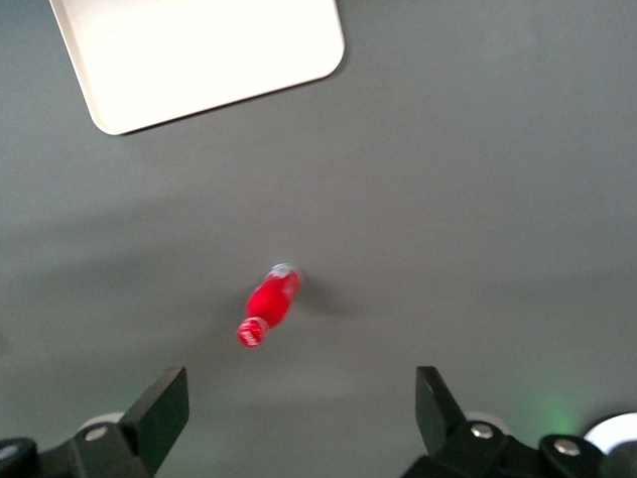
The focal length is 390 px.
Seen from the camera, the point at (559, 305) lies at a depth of 563 millimeters.
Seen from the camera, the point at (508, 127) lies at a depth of 515 millimeters.
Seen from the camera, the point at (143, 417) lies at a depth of 107 millimeters.
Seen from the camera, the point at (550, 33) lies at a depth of 484 millimeters.
